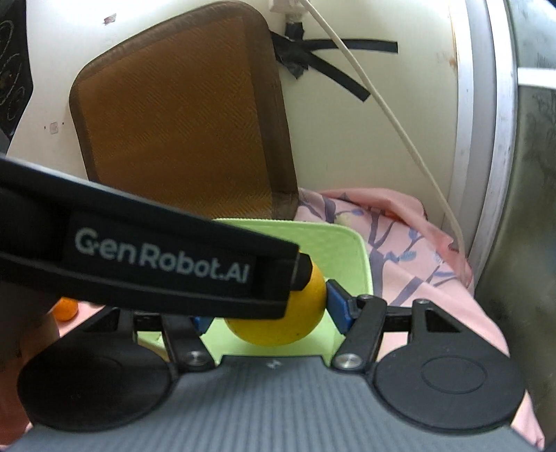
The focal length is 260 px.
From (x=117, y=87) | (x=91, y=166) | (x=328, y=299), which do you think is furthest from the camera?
(x=91, y=166)

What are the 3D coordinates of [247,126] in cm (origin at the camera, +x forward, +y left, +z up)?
(32.6, 3.1, 12.7)

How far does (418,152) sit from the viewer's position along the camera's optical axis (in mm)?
329

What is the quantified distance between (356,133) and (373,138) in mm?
25

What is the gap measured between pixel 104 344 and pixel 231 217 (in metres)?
0.306

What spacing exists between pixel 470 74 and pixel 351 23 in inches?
7.15

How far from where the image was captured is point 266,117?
12.57 inches

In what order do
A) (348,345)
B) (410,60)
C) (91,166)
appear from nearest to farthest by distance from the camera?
(348,345) → (410,60) → (91,166)

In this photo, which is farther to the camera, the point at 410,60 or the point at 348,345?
the point at 410,60

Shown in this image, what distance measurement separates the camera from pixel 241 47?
0.282 metres

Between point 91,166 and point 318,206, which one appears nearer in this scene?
point 318,206

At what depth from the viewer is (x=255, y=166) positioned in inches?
13.75

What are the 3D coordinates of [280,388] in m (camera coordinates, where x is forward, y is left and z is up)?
(0.047, -0.002, -0.035)

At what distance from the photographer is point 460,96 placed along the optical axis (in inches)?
10.70

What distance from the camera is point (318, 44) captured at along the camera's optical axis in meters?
0.282

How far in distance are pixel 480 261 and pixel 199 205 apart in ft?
1.470

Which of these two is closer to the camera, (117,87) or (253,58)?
(253,58)

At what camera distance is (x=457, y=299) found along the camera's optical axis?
185mm

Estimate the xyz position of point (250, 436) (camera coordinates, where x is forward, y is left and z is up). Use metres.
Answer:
(0.034, 0.004, -0.038)

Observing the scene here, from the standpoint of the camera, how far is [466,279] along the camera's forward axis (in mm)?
241

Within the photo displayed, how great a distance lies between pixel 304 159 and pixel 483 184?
28.0 cm

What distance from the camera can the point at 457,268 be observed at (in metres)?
0.259

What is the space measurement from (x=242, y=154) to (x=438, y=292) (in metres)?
0.287
